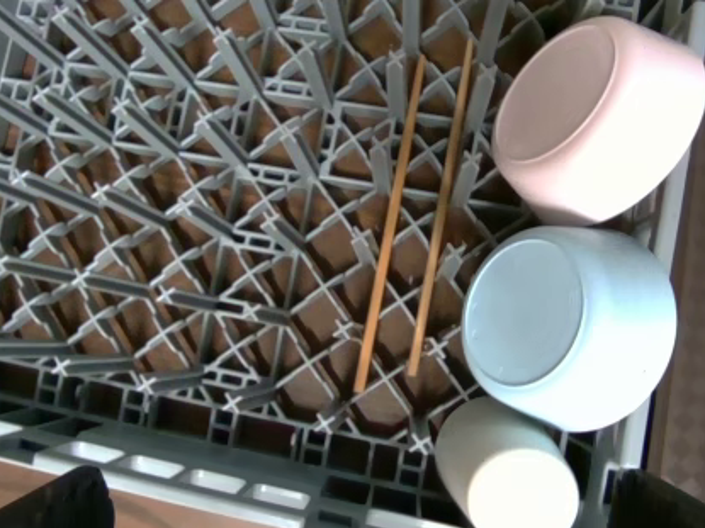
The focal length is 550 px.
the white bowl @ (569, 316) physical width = 110 millimeters
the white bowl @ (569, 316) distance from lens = 272 millimeters
